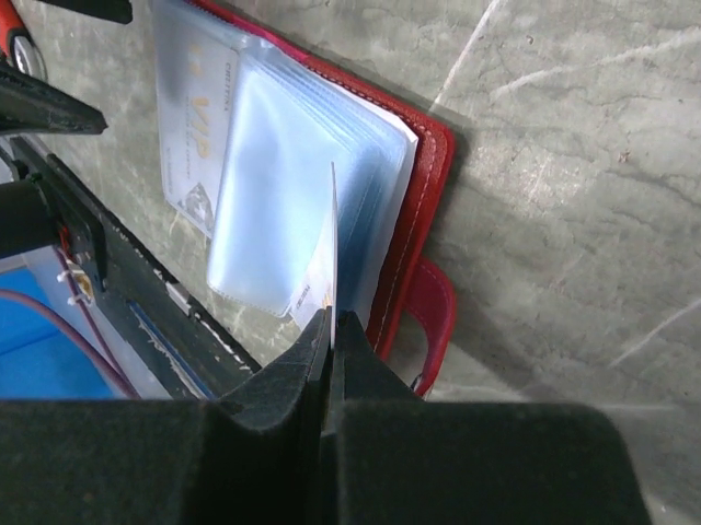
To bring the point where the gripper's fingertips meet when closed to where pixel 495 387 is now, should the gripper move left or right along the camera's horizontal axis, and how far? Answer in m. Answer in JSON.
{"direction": "right", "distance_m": 0.048}

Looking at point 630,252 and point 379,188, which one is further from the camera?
point 379,188

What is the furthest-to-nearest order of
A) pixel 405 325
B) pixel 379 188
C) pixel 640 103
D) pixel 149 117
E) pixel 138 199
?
pixel 138 199
pixel 149 117
pixel 405 325
pixel 379 188
pixel 640 103

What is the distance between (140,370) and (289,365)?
37.7 centimetres

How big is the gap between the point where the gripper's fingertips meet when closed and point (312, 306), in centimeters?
2.8

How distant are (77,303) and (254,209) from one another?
0.414m

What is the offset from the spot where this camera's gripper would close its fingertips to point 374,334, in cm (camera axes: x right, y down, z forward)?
(1.2, 0.6, 1.2)

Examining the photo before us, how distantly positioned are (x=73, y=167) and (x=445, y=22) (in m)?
0.365

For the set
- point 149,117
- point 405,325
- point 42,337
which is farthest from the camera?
point 42,337

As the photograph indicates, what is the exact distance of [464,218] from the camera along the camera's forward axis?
131 mm

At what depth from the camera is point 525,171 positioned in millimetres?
114

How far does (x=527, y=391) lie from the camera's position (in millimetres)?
135

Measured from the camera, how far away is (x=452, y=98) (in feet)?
0.397

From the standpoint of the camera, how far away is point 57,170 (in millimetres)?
412

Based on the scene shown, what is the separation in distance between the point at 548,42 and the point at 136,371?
0.440 m

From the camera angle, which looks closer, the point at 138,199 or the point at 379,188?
the point at 379,188

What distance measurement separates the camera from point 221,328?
0.910 feet

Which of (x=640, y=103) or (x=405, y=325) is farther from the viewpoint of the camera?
(x=405, y=325)

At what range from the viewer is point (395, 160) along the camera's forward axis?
13.1 cm

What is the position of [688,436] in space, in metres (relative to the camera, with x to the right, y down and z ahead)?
(0.077, 0.040, 0.106)

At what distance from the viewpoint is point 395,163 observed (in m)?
0.132

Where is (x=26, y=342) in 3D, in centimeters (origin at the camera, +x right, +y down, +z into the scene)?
(-40.3, 10.0, 59.2)

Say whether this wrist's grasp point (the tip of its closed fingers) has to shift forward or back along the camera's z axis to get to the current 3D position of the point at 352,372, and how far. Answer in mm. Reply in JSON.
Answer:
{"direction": "back", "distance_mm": 57}

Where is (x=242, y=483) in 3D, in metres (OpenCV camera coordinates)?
(-0.010, 0.020, 0.044)

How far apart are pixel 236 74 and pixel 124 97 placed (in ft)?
0.446

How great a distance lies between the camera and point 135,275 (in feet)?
1.158

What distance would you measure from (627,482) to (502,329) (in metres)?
0.107
